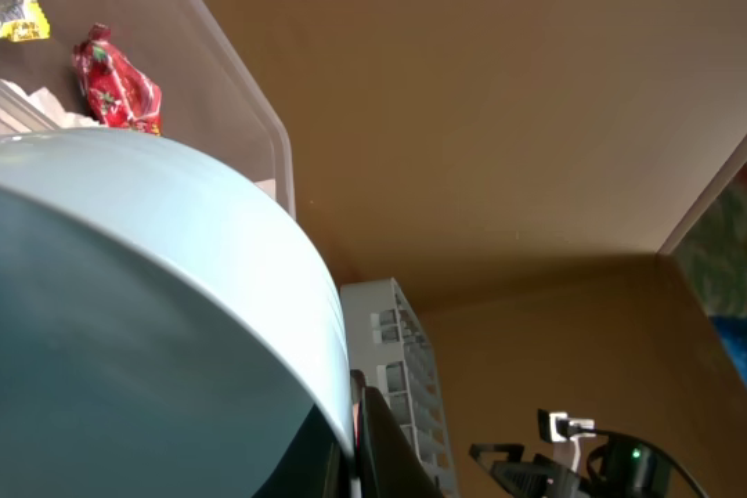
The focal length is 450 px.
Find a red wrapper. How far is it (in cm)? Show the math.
Location: (122, 91)
Edge pixels: (92, 110), (137, 71)
Size in the image = √((137 - 92)² + (110 - 71)²) = 60 px
Actual size ≈ 4.2 cm
Depth = focal length · actual size / size in the image = 450 · 4.2 / 60 = 31.5 cm
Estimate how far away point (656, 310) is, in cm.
116.7
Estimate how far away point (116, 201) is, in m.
0.064
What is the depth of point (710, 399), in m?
1.050
